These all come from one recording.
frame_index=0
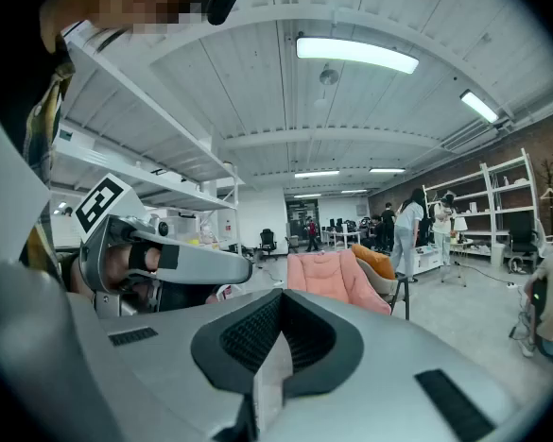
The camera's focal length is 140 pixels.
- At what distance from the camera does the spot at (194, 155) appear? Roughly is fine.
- 1.2 metres.
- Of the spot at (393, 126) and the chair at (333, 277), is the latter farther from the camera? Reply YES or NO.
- NO
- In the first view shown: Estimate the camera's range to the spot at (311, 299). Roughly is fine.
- Estimated at 0.1 metres.
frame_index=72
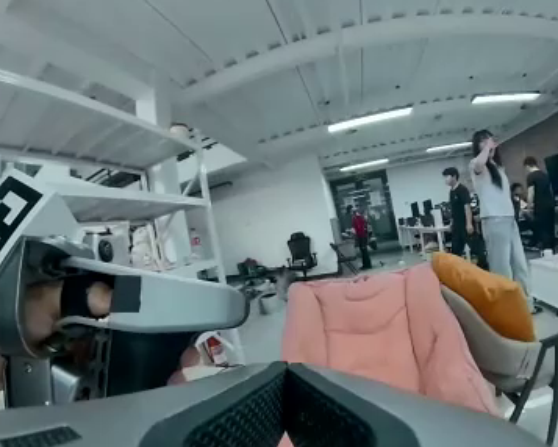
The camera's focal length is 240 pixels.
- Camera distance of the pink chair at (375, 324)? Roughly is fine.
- Approximately 0.9 metres.
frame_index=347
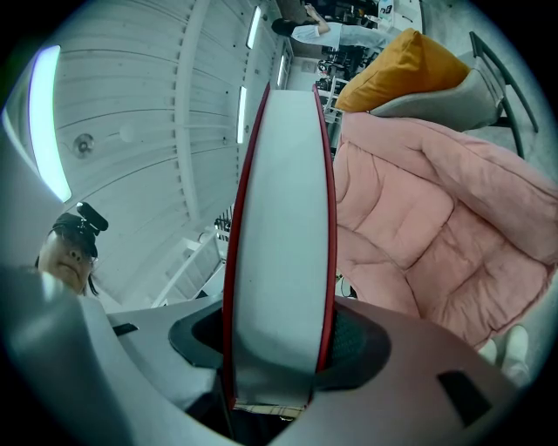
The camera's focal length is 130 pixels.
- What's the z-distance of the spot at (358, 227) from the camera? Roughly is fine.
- Maybe 0.6 metres.
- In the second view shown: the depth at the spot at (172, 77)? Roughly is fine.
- Roughly 2.2 metres from the viewpoint.
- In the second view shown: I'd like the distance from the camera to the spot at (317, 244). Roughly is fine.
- About 4.9 metres.
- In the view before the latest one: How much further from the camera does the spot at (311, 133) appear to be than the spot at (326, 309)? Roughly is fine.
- Roughly 3.1 metres.
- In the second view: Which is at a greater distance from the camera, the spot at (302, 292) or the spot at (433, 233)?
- The spot at (433, 233), I'd say.
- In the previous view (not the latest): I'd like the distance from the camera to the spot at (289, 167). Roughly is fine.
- Approximately 5.0 metres.
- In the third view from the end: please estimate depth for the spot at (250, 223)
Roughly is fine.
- About 5.3 metres from the camera.
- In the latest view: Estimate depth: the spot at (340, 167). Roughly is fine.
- 0.5 metres, roughly.
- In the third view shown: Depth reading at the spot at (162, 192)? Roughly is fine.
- I'd say 1.6 metres.
